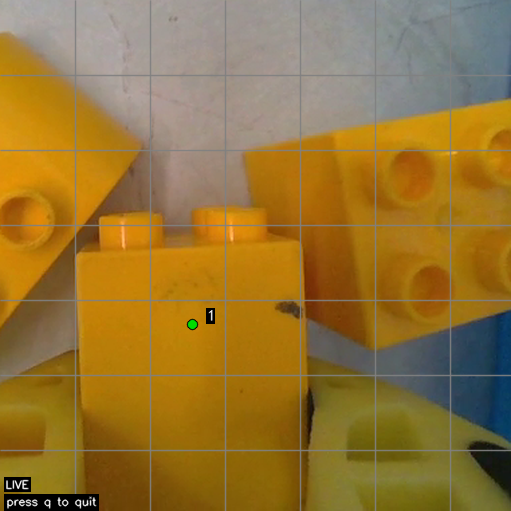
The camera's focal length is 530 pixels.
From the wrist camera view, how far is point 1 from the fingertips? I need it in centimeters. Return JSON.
{"estimate_cm": 3.0}

